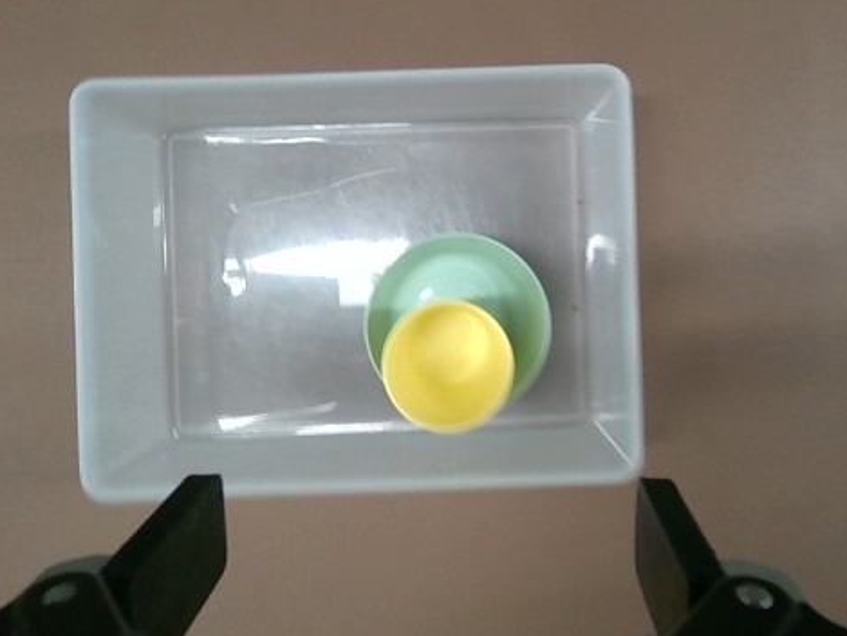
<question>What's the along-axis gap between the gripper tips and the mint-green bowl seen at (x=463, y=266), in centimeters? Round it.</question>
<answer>34 cm.</answer>
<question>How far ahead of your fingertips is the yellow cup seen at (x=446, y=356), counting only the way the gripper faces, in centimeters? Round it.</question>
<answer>Looks like 26 cm.</answer>
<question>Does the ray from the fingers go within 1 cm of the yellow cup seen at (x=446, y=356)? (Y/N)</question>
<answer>N.</answer>
